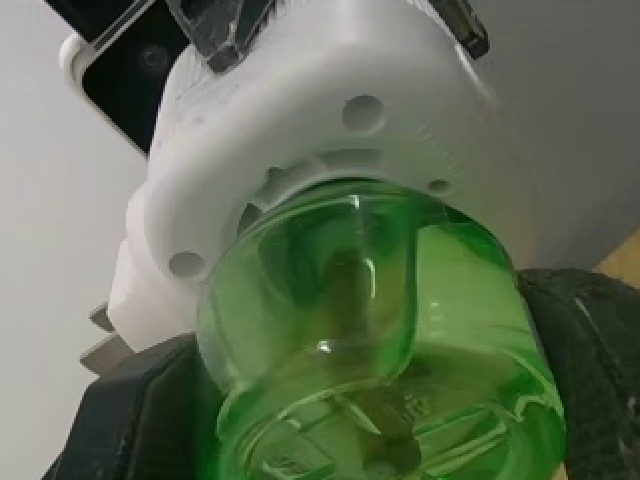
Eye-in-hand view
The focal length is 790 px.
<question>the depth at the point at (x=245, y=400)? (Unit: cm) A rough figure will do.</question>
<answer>about 8 centimetres</answer>
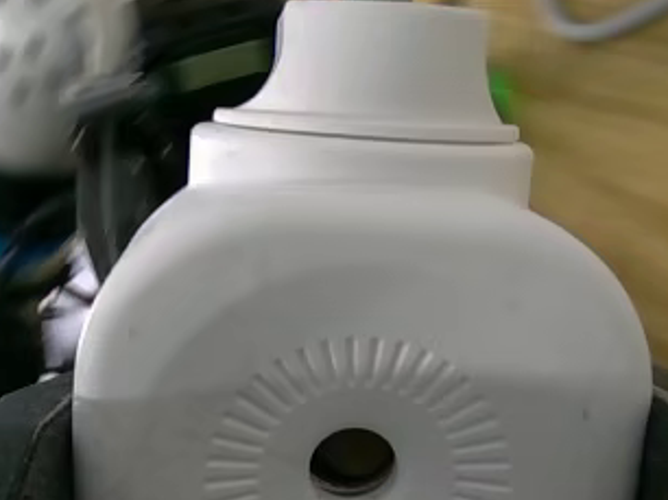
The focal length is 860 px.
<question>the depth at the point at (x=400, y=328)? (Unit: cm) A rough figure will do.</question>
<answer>about 8 centimetres</answer>
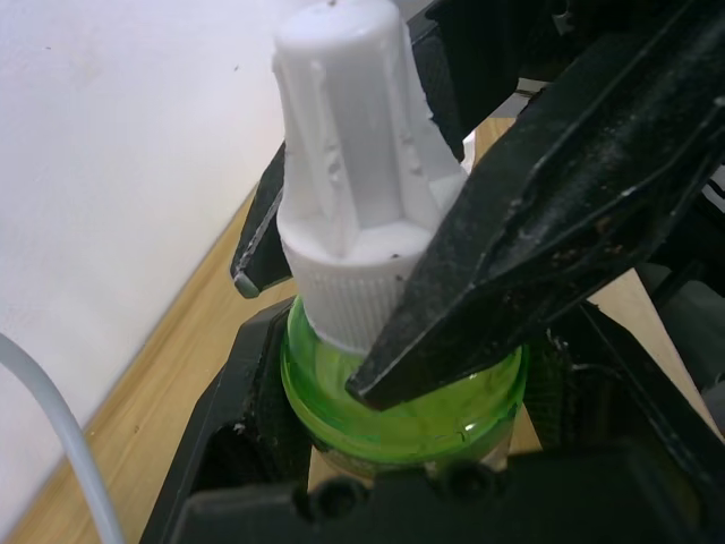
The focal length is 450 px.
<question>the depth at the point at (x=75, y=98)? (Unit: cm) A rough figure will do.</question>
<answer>about 21 centimetres</answer>
